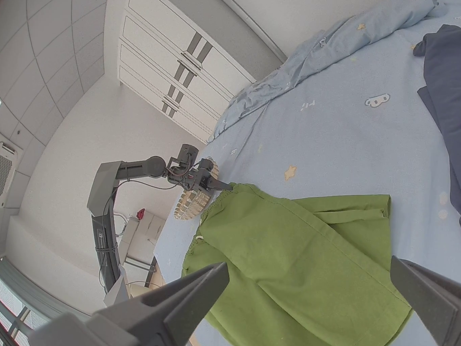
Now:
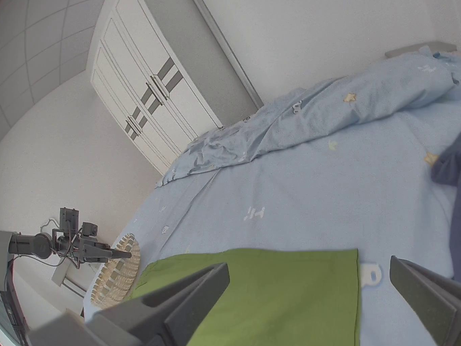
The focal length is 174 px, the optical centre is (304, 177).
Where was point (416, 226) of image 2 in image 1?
[405, 74]
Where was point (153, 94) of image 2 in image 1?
[185, 69]
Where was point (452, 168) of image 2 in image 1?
[423, 45]
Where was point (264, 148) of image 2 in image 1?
[304, 74]
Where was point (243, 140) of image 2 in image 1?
[285, 75]
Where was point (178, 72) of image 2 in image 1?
[207, 43]
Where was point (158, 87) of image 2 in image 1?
[189, 61]
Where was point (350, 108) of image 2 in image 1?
[362, 33]
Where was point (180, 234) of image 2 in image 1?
[250, 144]
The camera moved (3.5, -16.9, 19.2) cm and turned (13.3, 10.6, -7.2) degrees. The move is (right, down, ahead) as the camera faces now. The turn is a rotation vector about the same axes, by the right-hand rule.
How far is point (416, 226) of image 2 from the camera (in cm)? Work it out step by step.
Match in image 1: (405, 74)
Lens distortion: too large to triangulate
Depth by eye ≈ 18.2 cm
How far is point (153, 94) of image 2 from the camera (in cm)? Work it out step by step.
Match in image 1: (185, 69)
Lens distortion: too large to triangulate
Depth by eye ≈ 108.3 cm
